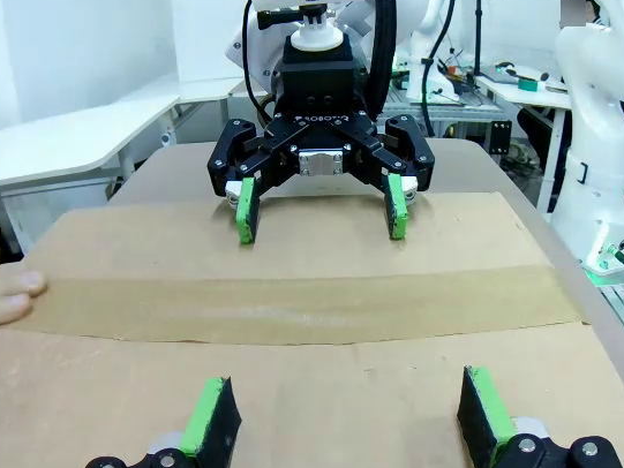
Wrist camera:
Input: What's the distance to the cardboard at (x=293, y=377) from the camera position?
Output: 15.8 centimeters.
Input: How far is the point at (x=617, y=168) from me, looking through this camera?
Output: 51.7 centimeters.
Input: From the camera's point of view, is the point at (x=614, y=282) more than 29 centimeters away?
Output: Yep.
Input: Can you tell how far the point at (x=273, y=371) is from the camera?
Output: 16.2 centimeters.
